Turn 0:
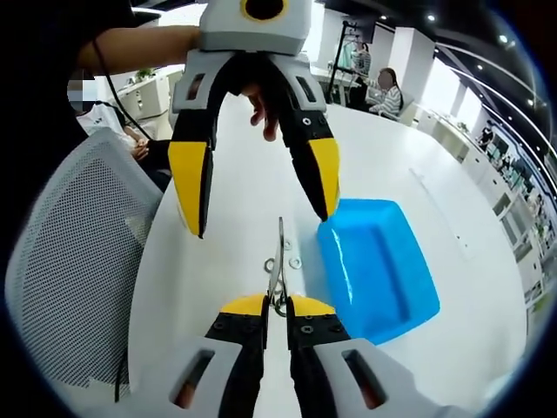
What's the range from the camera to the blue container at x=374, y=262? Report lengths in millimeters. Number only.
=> 220
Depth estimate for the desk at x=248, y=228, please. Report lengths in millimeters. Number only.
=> 242
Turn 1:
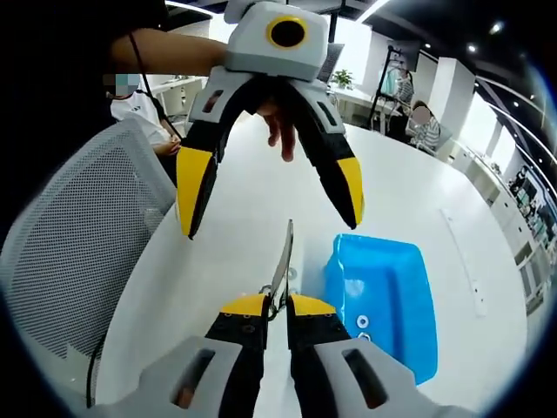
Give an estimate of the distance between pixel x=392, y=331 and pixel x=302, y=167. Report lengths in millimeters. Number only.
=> 330
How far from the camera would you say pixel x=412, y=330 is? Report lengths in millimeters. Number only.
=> 138
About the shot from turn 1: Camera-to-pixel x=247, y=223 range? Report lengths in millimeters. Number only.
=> 253
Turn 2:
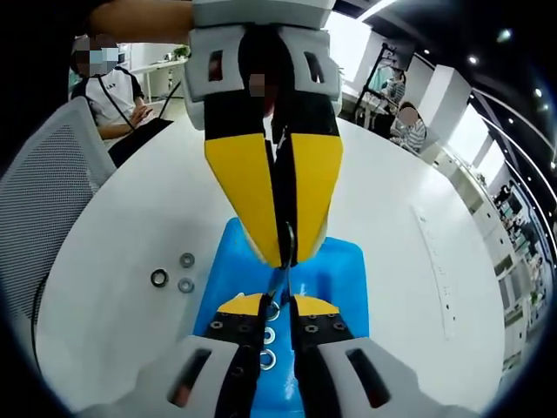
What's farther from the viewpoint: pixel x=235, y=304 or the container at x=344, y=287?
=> container at x=344, y=287
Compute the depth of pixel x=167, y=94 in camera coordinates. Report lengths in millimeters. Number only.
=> 2537
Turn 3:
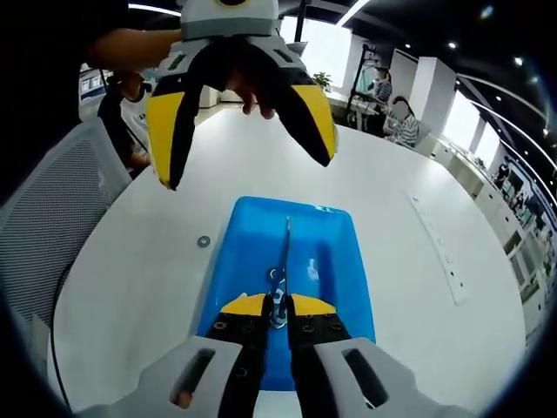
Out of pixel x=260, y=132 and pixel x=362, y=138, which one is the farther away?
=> pixel x=362, y=138
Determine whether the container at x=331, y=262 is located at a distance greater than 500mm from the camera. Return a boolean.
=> false
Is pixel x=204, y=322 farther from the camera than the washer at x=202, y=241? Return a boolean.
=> false
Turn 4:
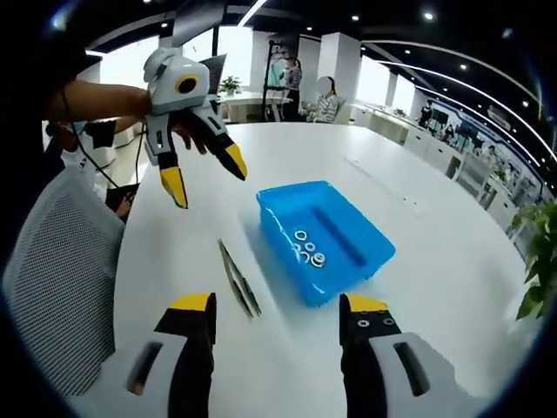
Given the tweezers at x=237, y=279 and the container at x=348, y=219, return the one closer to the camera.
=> tweezers
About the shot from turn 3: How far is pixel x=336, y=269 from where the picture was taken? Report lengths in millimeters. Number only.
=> 184
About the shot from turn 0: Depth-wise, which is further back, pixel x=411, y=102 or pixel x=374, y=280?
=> pixel x=411, y=102
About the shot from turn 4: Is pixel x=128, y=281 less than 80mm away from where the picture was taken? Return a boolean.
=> false
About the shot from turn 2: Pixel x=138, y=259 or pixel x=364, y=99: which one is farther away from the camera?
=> pixel x=364, y=99
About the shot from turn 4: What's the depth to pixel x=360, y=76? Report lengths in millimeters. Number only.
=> 3460
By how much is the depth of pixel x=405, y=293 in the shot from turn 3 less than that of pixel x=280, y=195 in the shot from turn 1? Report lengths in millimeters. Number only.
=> 123
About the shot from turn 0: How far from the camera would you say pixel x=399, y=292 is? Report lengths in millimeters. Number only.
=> 190
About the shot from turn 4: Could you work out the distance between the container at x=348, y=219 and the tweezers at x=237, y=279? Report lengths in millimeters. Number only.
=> 176
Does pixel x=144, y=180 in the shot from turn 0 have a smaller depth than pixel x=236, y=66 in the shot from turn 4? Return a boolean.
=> true
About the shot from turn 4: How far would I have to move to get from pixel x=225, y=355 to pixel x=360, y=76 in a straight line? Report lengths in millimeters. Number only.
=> 5433
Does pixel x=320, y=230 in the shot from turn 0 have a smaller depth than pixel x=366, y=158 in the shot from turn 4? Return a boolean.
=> true
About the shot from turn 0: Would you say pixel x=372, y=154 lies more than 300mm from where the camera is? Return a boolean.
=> true
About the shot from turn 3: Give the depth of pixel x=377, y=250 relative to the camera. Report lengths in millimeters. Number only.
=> 228
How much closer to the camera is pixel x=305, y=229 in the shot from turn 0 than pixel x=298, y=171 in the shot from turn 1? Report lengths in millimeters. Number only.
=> 107
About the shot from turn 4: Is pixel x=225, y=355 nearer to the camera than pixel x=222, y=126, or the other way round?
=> pixel x=225, y=355
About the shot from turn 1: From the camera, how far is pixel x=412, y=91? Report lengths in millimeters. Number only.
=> 1464
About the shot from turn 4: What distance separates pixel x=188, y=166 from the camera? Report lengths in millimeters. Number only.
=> 420
